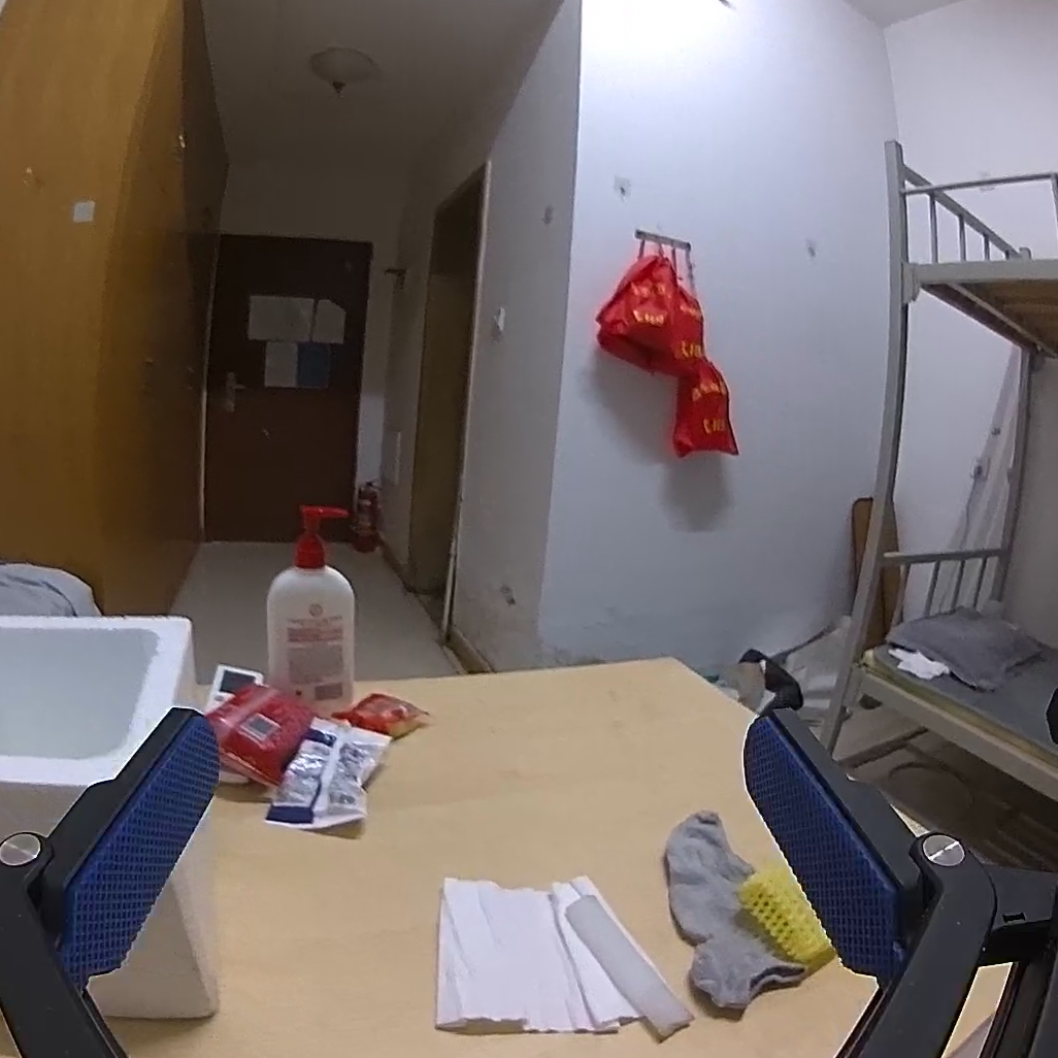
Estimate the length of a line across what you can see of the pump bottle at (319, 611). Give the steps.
Actual size ~ 8.1 cm
Endpoints: (266, 611), (355, 611)
Apparent size = 355 - 266 = 89 px
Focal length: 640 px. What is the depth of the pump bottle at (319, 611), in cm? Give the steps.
Depth = focal length * actual size / apparent size = 640 * 8.1 / 89 = 58.2 cm
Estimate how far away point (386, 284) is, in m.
4.052
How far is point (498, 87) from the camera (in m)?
2.215
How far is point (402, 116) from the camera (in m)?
2.873
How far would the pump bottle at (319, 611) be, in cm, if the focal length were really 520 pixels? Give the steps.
Depth = focal length * actual size / apparent size = 520 * 8.1 / 89 = 47.3 cm
